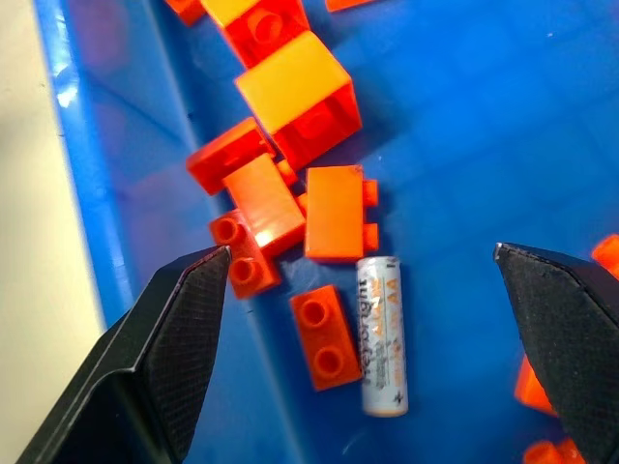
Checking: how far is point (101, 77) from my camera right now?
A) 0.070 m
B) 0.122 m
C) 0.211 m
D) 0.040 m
B
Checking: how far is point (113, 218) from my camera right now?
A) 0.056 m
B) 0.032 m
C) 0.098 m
C
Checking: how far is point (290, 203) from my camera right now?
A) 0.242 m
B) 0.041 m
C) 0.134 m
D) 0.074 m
C
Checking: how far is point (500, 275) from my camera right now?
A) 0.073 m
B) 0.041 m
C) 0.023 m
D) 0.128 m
D
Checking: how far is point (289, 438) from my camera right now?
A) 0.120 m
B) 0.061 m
A
